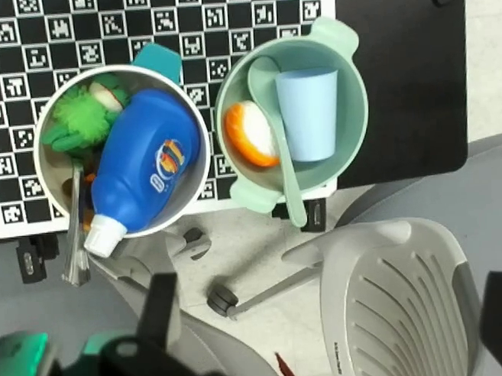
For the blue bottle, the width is 0.07m.
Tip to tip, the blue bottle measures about 0.14m.
